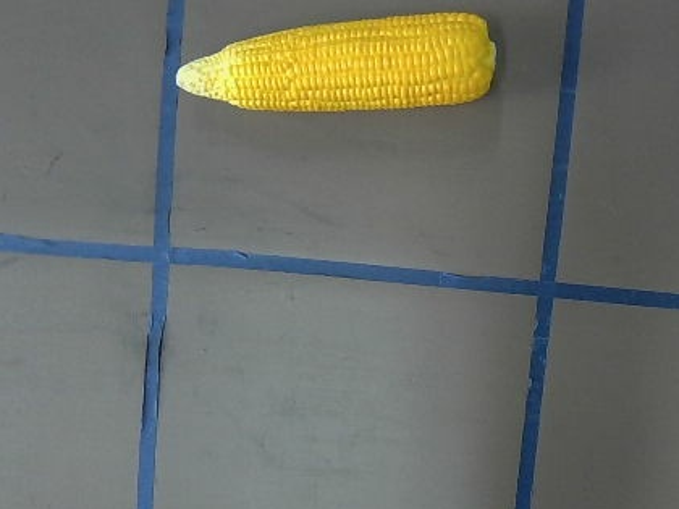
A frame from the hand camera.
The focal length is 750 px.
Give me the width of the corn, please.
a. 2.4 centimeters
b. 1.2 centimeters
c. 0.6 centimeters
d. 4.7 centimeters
d. 4.7 centimeters
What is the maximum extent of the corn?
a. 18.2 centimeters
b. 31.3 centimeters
a. 18.2 centimeters
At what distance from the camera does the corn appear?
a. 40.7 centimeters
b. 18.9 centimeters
a. 40.7 centimeters
